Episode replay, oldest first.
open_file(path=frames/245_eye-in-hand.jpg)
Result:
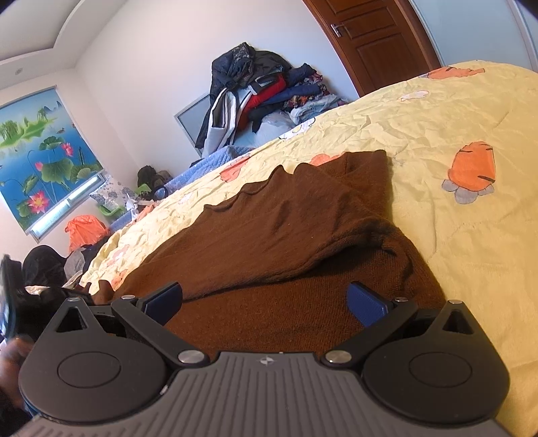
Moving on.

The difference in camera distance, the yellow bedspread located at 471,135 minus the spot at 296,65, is -1.8 metres.
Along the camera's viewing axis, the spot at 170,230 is 0.5 metres out.
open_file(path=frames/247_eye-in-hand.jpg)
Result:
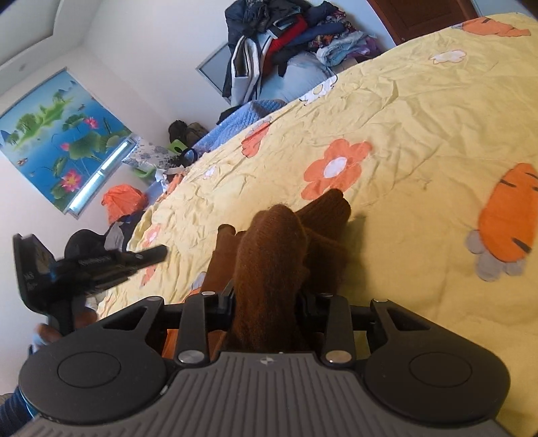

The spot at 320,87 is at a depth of 0.5 metres.
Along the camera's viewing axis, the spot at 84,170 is 2.0 metres out.
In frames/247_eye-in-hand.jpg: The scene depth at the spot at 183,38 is 1.9 metres.
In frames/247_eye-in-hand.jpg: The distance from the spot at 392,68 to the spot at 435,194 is 0.3 metres.
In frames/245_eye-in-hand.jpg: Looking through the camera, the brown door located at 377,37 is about 1.6 metres away.
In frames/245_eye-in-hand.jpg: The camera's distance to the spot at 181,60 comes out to 2.0 metres.
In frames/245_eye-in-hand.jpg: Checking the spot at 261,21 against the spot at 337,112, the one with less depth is the spot at 337,112.
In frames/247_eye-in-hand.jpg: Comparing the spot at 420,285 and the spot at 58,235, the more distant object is the spot at 58,235.
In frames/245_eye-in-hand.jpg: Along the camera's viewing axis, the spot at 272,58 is 1.7 metres out.
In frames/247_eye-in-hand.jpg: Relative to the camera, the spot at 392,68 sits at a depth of 0.3 metres.
